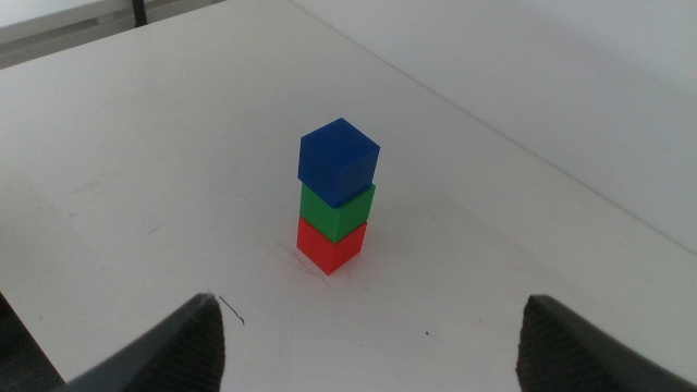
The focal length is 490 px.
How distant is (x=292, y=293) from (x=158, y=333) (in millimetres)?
403

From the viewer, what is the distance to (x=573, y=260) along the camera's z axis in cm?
57.1

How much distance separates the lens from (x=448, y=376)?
1.488 feet

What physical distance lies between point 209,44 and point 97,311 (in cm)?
46.9

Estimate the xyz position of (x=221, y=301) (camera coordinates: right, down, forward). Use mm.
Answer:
(-115, 98, 472)

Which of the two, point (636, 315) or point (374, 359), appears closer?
point (374, 359)

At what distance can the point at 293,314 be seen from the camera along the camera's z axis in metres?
0.47

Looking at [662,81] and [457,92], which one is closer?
[662,81]

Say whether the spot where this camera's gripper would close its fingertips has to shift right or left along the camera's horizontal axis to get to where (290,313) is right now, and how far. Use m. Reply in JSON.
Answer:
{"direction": "left", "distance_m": 0.056}

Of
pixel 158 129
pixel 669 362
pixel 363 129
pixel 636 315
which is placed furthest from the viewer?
pixel 363 129

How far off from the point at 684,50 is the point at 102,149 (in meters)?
0.65

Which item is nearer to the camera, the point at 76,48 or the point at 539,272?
the point at 539,272

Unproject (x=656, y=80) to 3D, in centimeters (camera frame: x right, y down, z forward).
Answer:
(34.8, -13.1, 54.5)

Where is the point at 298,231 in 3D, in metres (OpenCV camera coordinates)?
(-0.044, 0.034, 0.507)

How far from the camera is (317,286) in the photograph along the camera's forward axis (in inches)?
19.62

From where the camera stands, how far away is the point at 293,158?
24.42 inches

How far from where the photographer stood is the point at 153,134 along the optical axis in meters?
0.61

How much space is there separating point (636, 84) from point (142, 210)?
1.866 ft

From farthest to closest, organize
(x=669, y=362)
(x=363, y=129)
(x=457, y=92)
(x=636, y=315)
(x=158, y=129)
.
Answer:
(x=457, y=92), (x=363, y=129), (x=158, y=129), (x=636, y=315), (x=669, y=362)

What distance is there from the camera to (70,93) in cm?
64.5

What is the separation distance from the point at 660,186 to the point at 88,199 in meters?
0.66

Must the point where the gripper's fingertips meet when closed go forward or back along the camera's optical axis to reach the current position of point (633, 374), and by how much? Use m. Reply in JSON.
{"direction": "back", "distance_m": 0.038}

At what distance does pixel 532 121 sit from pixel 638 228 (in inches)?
7.47

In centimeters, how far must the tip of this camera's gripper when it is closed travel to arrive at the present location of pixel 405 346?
36.9

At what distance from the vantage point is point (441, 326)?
0.49 metres

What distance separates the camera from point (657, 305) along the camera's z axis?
544 millimetres

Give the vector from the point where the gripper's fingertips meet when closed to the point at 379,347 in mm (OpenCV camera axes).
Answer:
(29, 108, 344)
